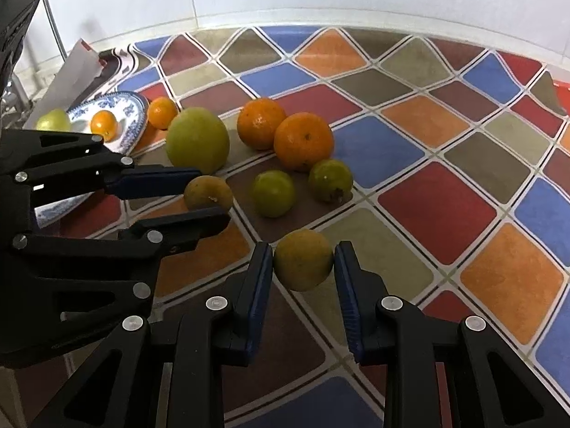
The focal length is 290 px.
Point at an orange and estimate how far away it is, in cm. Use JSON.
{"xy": [302, 141], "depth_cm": 18.8}
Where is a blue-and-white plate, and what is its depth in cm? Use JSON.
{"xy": [128, 106], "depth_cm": 28.4}
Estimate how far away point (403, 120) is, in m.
0.251
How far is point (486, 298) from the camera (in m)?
0.132
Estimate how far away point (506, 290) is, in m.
0.132
